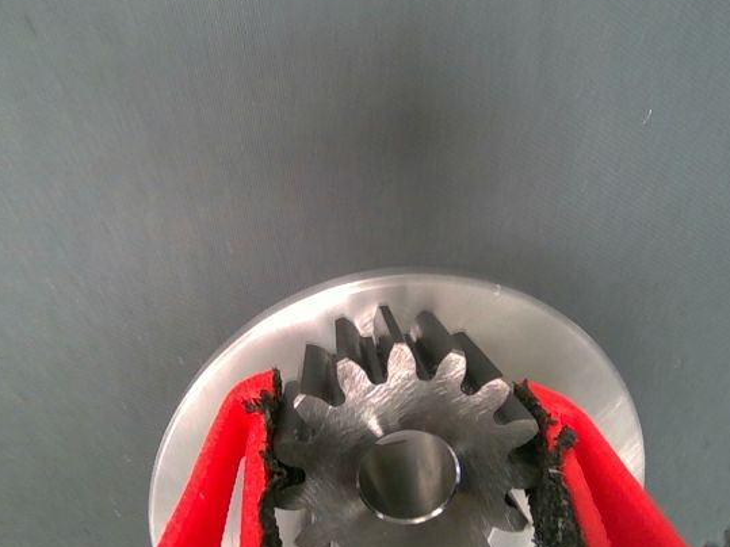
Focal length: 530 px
From the lens, the spot at pixel (x=132, y=50) is about 11 cm away.
Looking at the spot at pixel (x=31, y=56) and the spot at pixel (x=149, y=425), what sits nearer the lens is the spot at pixel (x=31, y=56).
Of the spot at pixel (x=217, y=492) and the spot at pixel (x=631, y=452), the one sitting further away is the spot at pixel (x=631, y=452).
